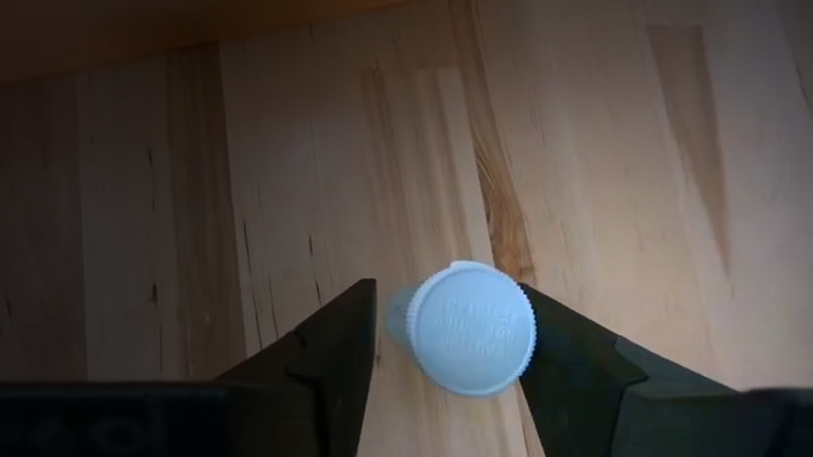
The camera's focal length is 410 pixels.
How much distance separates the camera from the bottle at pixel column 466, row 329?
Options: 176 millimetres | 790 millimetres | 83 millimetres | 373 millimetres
83 millimetres
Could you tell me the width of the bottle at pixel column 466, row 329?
26 millimetres
